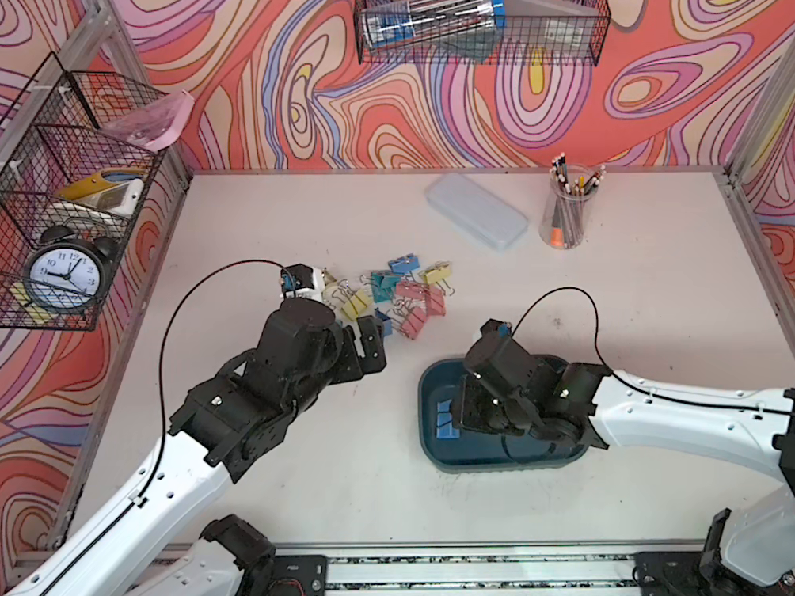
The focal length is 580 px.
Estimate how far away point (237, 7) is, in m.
0.984
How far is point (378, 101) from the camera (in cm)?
113.3
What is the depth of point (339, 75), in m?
1.091
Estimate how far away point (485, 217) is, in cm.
112.3
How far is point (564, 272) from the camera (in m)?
1.072
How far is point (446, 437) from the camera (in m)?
0.847
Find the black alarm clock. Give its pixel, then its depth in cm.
(65, 275), 68.7 cm
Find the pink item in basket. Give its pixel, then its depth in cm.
(154, 126), 78.5 cm
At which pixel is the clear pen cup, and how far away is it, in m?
(572, 189), 0.974 m
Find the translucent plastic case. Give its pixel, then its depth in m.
(481, 212), 1.138 m
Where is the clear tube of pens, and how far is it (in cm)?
(481, 7), 79.4 cm
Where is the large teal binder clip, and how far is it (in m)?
(383, 286), 1.015 m
